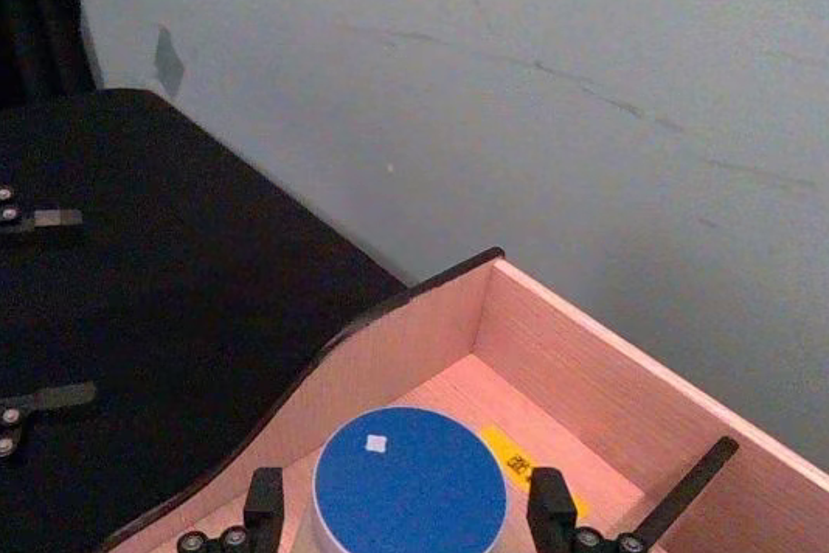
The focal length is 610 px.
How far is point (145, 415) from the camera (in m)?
0.350
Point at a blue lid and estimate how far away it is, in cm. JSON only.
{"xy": [409, 491], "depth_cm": 14.8}
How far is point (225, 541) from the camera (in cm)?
13.4
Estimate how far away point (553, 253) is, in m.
0.347
